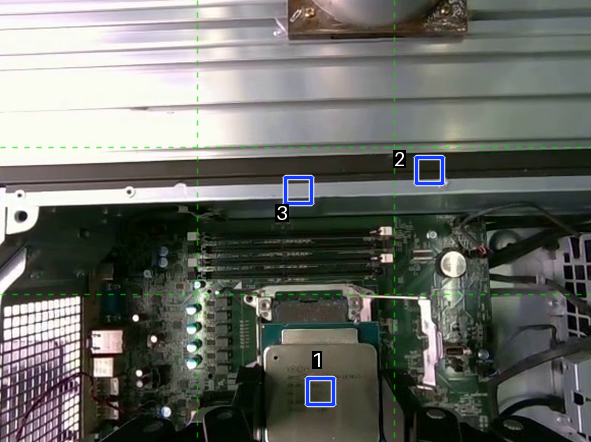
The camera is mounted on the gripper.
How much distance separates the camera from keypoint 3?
Depth: 18 cm.
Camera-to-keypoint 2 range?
Somewhere near 18 cm.
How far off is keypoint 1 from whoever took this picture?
The camera is 15 cm from keypoint 1.
